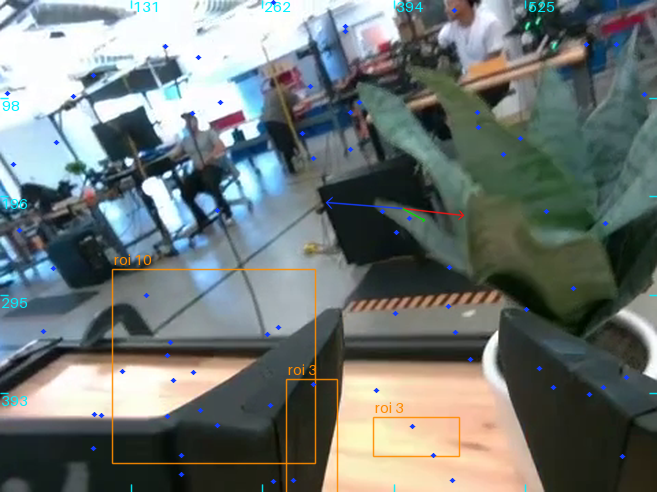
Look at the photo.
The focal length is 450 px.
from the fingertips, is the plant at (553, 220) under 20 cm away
yes
